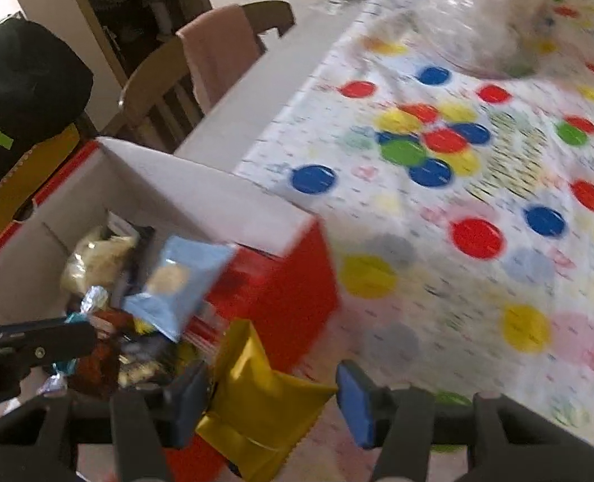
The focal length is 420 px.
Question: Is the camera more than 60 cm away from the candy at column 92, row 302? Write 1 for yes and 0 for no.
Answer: 0

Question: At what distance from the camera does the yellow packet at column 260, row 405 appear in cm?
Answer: 13.2 cm

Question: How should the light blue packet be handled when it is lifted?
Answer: Gently, without crushing it.

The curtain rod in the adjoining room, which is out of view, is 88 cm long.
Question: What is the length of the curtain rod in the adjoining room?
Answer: The curtain rod is 88 cm long.

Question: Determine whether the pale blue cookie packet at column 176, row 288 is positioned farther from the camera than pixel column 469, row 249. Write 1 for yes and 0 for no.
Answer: 0

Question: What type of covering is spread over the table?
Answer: A balloon-patterned tablecloth

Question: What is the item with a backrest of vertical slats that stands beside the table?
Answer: It is a wooden chair.

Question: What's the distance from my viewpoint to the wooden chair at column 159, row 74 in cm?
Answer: 71.8 cm

